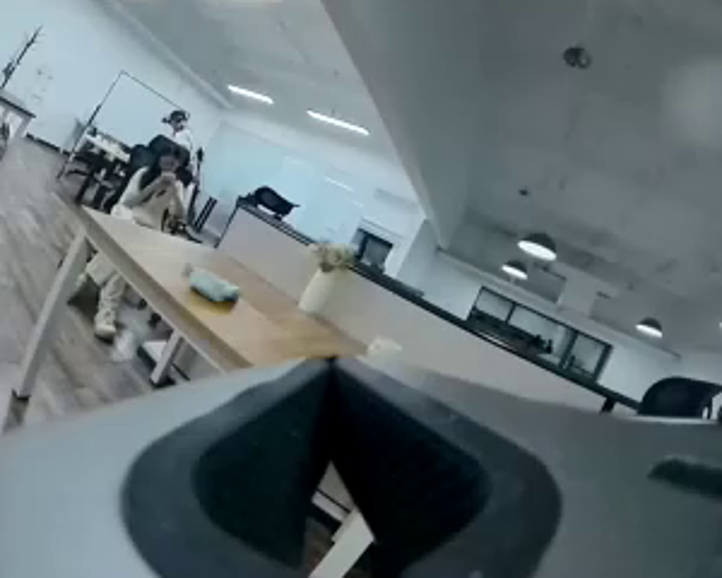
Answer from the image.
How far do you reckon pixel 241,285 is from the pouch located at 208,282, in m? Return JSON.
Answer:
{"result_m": 0.37}
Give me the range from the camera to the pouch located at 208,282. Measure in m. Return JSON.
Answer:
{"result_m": 0.95}
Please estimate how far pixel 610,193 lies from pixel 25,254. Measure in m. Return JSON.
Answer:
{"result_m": 6.28}
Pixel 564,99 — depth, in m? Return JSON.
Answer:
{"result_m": 3.24}
